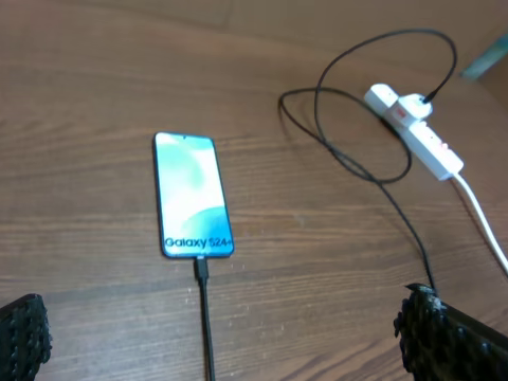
depth to the smartphone: 36.8 centimeters
left or right the smartphone: Left
